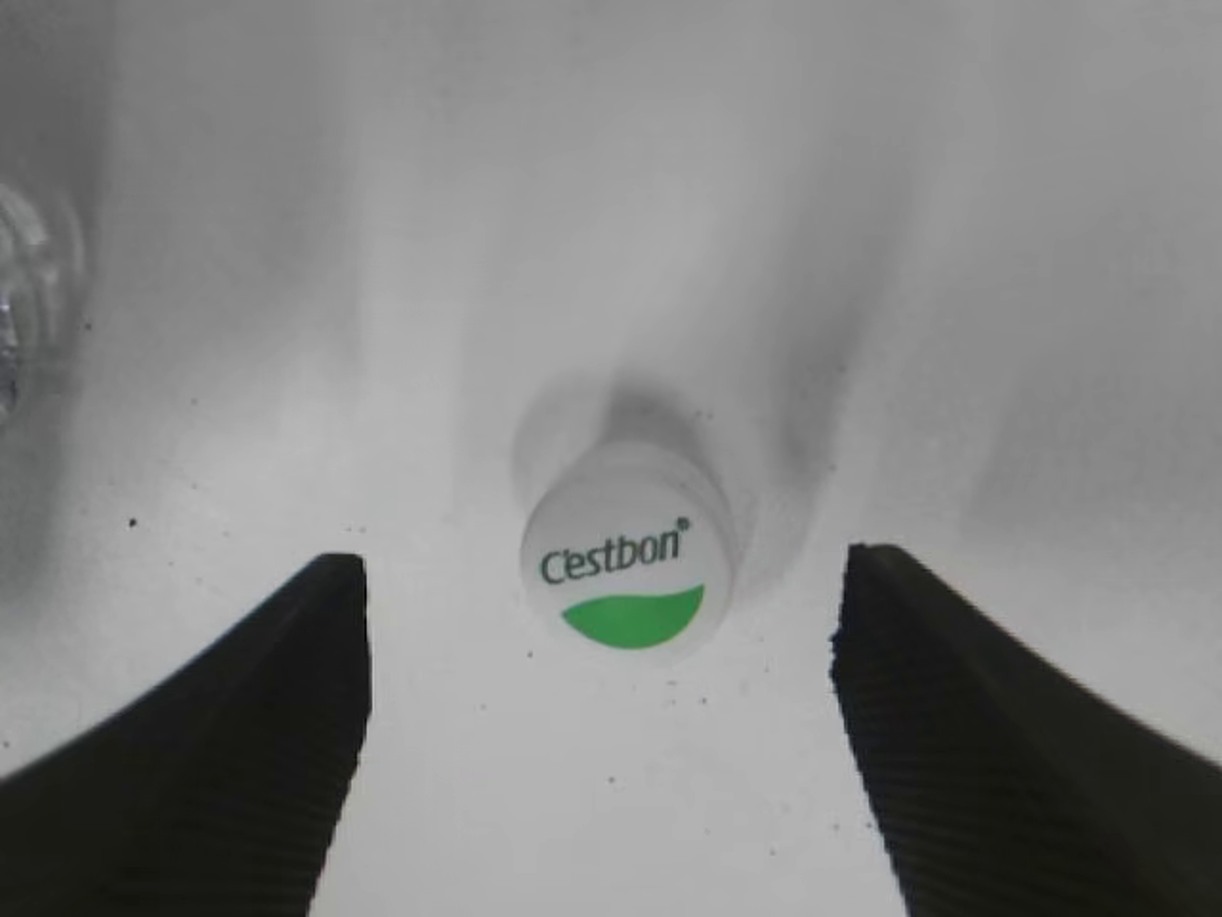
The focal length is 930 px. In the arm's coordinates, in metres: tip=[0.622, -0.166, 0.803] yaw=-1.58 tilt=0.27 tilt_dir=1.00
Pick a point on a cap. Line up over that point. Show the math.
Cap: pixel (627, 554)
Where the gripper would land: (621, 587)
Offset right in the image ≈ 0.001 m
Offset up in the image ≈ 0.005 m
Image right, in the arm's axes = (cos(yaw), sin(yaw)) = (cos(-1.58), sin(-1.58)) = (-0.009, -1.000)
Image up, in the arm's axes = (-sin(yaw), cos(yaw)) = (1.000, -0.009)
Move = offset right × image right + offset up × image up = 0.001 × (-0.009, -1.000) + 0.005 × (1.000, -0.009) = (0.005, -0.001) m
New position = tip + move = (0.622, -0.166) + (0.005, -0.001) = (0.627, -0.167) m
Distance to move = √(0.005² + (-0.001)²) = 0.005 m
Lined up before moving (within 0.02 m)? 0.005 < 0.02, so yes
